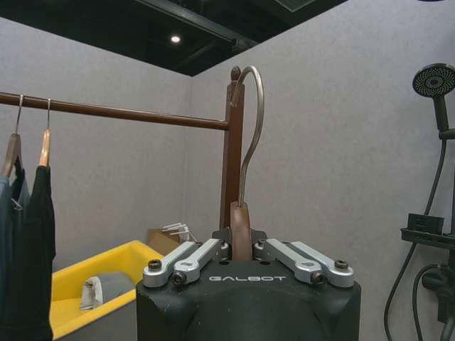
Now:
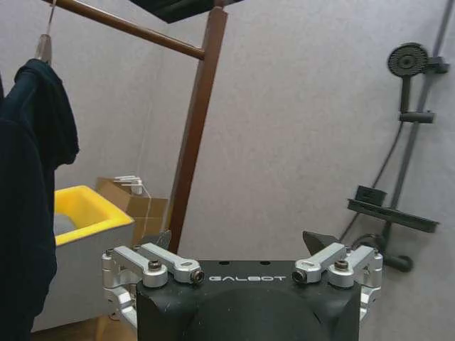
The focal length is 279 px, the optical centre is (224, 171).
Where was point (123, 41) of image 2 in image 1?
[154, 101]
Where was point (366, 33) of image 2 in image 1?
[385, 57]
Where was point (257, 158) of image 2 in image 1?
[297, 193]
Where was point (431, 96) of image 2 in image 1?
out of view
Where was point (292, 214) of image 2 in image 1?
[343, 247]
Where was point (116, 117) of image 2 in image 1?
[156, 171]
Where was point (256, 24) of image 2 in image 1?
[273, 65]
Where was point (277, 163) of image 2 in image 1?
[318, 196]
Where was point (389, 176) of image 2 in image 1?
[443, 198]
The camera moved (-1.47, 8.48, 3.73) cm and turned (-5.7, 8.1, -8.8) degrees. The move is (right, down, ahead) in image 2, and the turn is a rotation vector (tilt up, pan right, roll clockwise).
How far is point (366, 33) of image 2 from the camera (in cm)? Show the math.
In image 1: (385, 57)
Lens distortion: small
With the camera's turn undone = (385, 57) rotated by (5.7, -8.1, 8.8) degrees = (358, 56)
Disparity in y = 56 - 33 = 23 px
Pixels from centre = 56 - 171 = -115 px
Depth = (focal length * move down - pixels from centre * move ahead) / disparity = (279 * 8.48 - (-115) * 3.73) / 23 = (2365.92 - (-428.95)) / 23 = 2794.87 / 23 = 121.5 cm
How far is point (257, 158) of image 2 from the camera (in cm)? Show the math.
In image 1: (297, 193)
Lens distortion: small
With the camera's turn undone = (297, 193) rotated by (5.7, -8.1, 8.8) degrees = (254, 173)
Disparity in y = 173 - 158 = 15 px
Pixels from centre = 173 - 171 = 2 px
Depth = (focal length * move down - pixels from centre * move ahead) / disparity = (279 * 8.48 - 2 * 3.73) / 15 = (2365.92 - 7.46) / 15 = 2358.46 / 15 = 157.2 cm
